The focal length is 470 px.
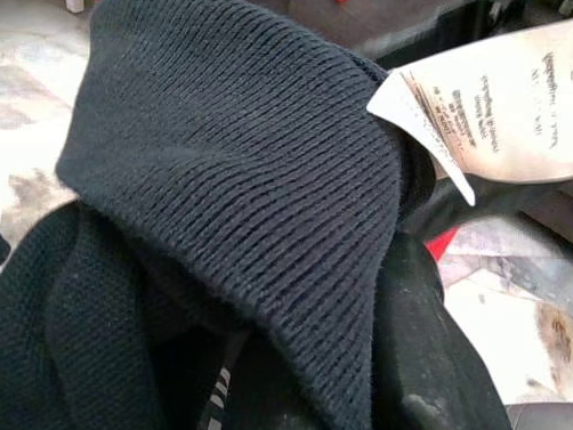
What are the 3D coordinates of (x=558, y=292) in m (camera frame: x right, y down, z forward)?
(0.594, 0.169, 0.968)

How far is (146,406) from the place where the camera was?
0.07 meters

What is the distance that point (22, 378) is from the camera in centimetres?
7.4

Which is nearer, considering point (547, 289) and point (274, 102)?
point (274, 102)

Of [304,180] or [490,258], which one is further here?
[490,258]

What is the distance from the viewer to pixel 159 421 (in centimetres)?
7.7

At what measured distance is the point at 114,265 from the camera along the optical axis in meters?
0.07

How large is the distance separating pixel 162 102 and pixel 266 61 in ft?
0.07

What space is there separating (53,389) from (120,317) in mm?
17

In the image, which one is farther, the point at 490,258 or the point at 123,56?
the point at 490,258

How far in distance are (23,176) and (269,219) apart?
1.06 meters

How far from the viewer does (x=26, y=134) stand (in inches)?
39.41

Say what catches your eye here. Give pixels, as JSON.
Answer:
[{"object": "white label", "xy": [533, 103]}]

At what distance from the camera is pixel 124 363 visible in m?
0.07

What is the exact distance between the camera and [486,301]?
0.95 metres

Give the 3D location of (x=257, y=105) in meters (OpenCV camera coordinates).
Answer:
(-0.005, -0.018, 0.077)

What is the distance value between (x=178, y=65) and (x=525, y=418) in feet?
1.09

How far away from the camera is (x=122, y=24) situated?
0.09 metres
